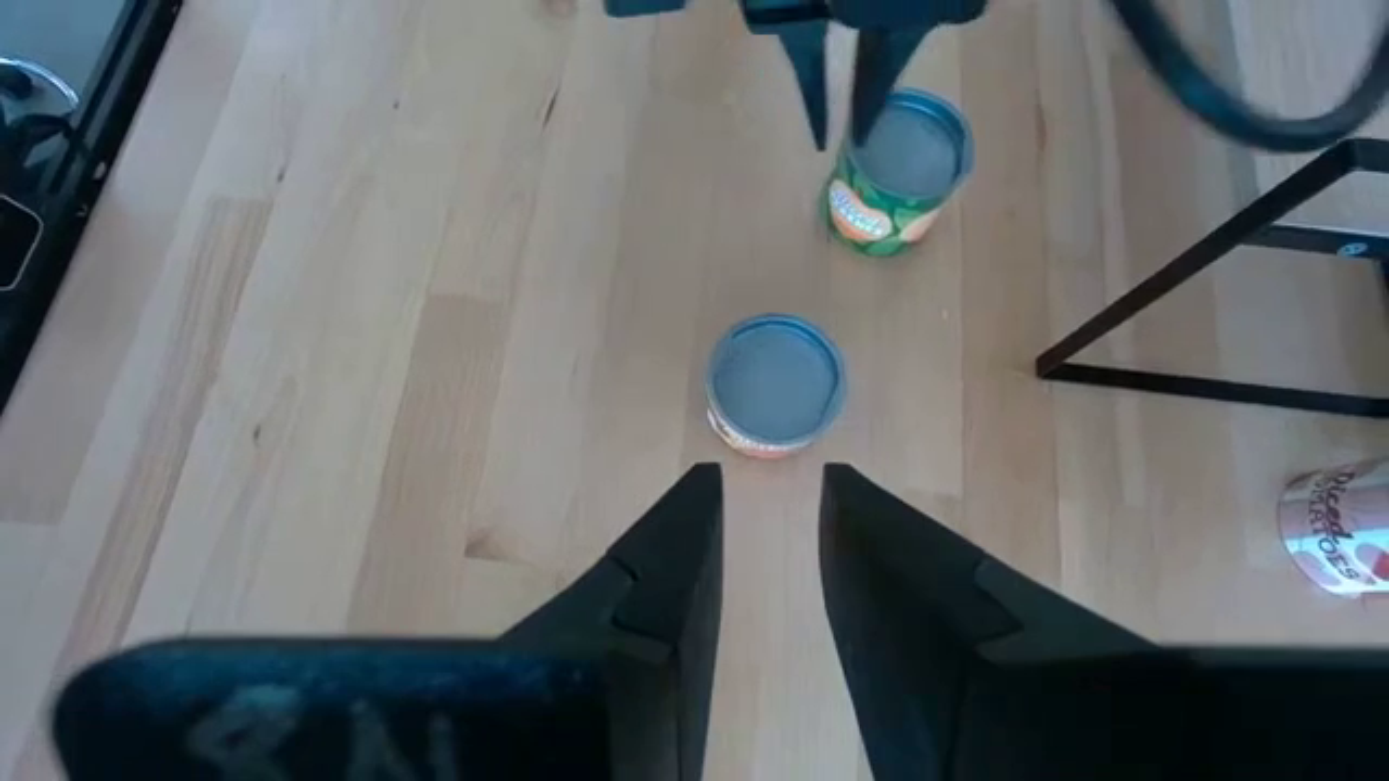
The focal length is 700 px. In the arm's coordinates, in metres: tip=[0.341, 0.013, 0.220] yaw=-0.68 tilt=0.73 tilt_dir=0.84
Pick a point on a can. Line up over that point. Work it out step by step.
Can: at (899, 174)
Going straight down, the gripper lands at: (688, 604)
Error right in the picture ~ 0.098 m
Error up in the picture ~ 0.192 m
Picture right, in the arm's axes = (cos(yaw), sin(yaw)) = (cos(-0.68), sin(-0.68)) = (0.778, -0.629)
Picture up, in the arm's axes = (-sin(yaw), cos(yaw)) = (0.629, 0.778)
Move = error right * picture right + error up * picture up = 0.098 * (0.778, -0.629) + 0.192 * (0.629, 0.778) = (0.197, 0.088) m
New position = tip + move = (0.341, 0.013) + (0.197, 0.088) = (0.538, 0.101) m
Length of the move = sqrt(0.197**2 + 0.088**2) = 0.216 m
Already lined up (within 0.02 m)? 0.216 >= 0.02, so no
